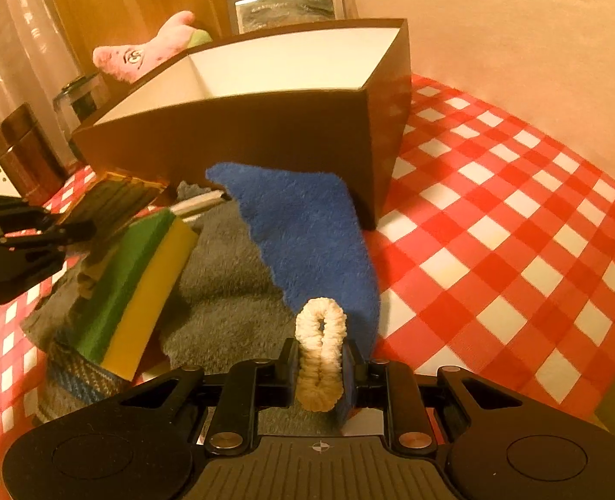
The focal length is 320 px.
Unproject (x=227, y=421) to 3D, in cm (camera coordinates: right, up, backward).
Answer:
(-1.8, -3.7, -6.2)

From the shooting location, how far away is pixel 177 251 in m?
0.202

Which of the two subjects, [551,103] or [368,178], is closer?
[368,178]

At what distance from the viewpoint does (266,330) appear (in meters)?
0.192

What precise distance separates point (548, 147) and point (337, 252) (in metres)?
0.294

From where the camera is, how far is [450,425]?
67mm

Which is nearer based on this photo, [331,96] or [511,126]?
[331,96]

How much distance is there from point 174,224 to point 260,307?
0.262 ft

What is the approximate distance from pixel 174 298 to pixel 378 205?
6.37 inches

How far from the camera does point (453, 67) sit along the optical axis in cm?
37.9

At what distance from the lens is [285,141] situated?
8.18 inches

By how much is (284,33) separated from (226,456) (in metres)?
0.448

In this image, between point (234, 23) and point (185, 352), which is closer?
point (185, 352)

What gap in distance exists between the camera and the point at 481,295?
0.630 feet

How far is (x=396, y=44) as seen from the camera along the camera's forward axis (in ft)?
0.788

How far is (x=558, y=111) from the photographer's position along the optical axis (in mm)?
265

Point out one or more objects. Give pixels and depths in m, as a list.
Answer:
- green-and-yellow sponge (136, 291): 0.176 m
- brown box (252, 140): 0.217 m
- grey towel (230, 291): 0.200 m
- cream scrunchie (321, 351): 0.129 m
- blue cloth (308, 226): 0.193 m
- red checked tablecloth (515, 239): 0.213 m

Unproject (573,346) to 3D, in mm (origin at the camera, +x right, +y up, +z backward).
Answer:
(172, -60, -149)
